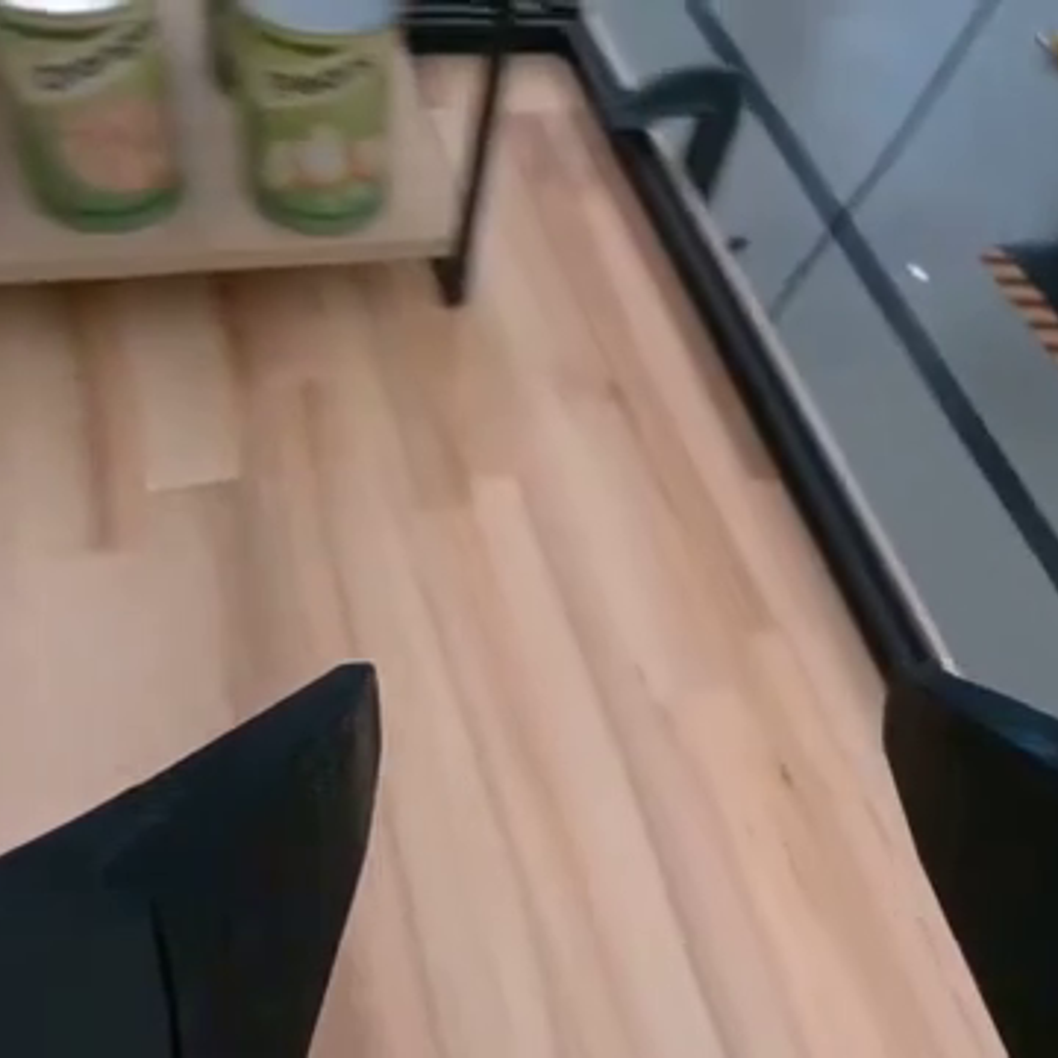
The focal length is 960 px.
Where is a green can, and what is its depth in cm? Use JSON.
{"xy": [307, 72], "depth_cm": 37.7}
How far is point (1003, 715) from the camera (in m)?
0.089
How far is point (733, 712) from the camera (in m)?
0.409
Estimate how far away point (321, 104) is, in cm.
38.9
